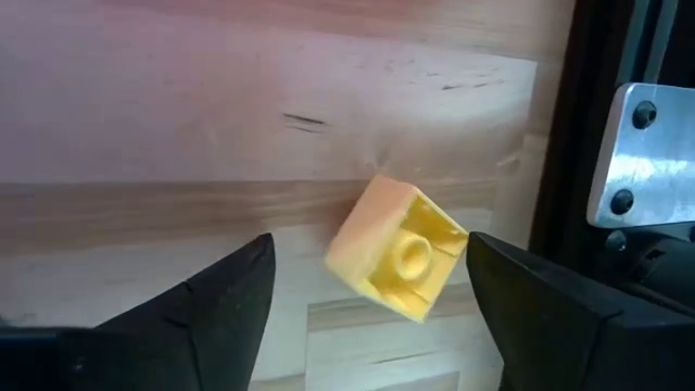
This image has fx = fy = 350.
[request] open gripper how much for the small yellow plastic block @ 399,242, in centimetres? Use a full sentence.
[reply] The breadth of the small yellow plastic block @ 399,242 is about 3 cm.
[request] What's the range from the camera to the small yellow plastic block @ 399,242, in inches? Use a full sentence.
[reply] Looking through the camera, the small yellow plastic block @ 399,242 is about 4 in away.
